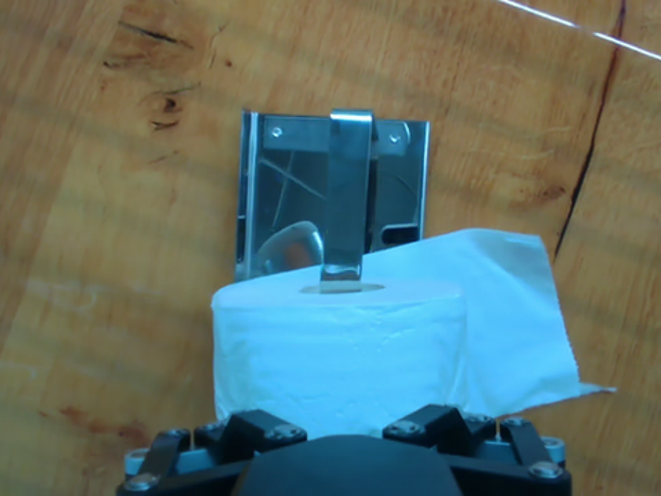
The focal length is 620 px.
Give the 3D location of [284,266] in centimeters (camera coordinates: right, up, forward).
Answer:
(-2.5, -1.0, 33.7)

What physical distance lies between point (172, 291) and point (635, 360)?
0.261m

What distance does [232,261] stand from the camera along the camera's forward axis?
0.347 metres

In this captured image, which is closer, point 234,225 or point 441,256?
point 441,256

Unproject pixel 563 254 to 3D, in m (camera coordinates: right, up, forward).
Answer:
(0.131, -0.003, 0.345)

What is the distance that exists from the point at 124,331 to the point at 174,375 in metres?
0.036

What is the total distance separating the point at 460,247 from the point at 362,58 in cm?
12.7

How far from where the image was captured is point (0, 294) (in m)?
0.349

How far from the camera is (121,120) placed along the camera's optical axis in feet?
1.139

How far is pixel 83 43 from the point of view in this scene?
347 mm

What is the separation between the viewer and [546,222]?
345mm

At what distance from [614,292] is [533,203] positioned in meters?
0.068

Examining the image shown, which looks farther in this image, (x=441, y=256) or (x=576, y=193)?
(x=576, y=193)

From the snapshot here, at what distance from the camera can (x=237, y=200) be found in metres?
0.347

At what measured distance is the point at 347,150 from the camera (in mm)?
268

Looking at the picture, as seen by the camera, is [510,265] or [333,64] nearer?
[510,265]

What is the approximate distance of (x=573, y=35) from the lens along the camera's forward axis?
343mm

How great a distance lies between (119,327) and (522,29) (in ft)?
0.912

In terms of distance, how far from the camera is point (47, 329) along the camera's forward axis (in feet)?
1.145

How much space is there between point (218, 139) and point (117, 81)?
2.47 inches

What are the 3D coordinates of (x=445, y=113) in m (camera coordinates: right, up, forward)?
(0.064, 0.075, 0.345)
